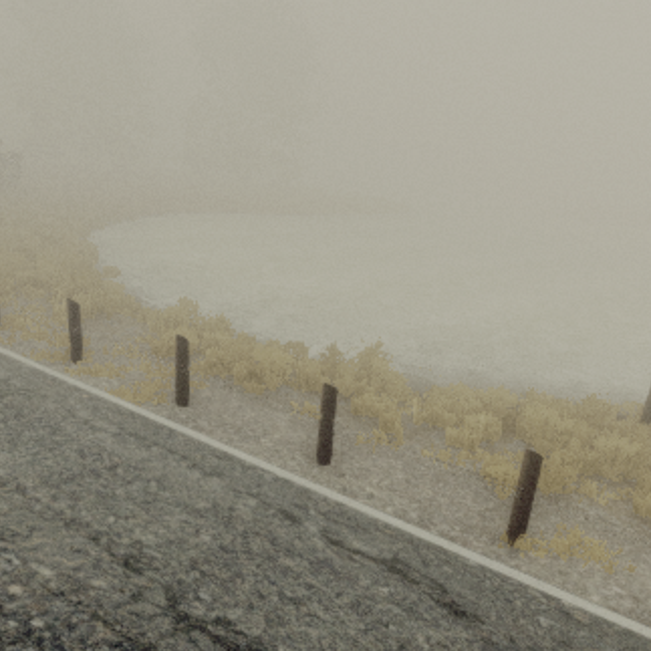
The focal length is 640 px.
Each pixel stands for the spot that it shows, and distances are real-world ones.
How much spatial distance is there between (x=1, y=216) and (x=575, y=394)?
20.5 meters

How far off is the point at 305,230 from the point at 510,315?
59.6 feet

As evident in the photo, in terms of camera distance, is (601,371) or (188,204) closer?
(601,371)

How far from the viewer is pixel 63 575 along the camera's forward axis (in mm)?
4909

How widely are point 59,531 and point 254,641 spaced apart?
222 cm

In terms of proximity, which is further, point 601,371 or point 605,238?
point 605,238

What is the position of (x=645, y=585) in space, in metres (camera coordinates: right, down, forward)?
(3.07, 2.50, 5.83)

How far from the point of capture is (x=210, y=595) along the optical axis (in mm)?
4816

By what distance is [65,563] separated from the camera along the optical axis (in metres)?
5.06

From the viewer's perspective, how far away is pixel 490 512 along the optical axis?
6.96 metres

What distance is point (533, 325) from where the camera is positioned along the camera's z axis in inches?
717

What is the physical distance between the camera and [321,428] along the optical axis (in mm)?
7652

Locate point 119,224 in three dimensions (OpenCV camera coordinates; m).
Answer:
(-9.24, -4.32, 30.19)

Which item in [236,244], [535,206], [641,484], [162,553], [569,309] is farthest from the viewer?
[535,206]

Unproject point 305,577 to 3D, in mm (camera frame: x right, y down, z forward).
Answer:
(-170, 2130, 5181)

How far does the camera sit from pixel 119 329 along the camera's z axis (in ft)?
42.3

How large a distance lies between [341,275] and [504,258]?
1220 centimetres

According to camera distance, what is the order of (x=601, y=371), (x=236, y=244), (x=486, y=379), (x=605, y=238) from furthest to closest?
(x=605, y=238), (x=236, y=244), (x=601, y=371), (x=486, y=379)

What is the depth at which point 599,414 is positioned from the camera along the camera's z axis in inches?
376

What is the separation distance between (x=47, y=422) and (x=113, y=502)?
2.27m

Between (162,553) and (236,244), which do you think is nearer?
(162,553)
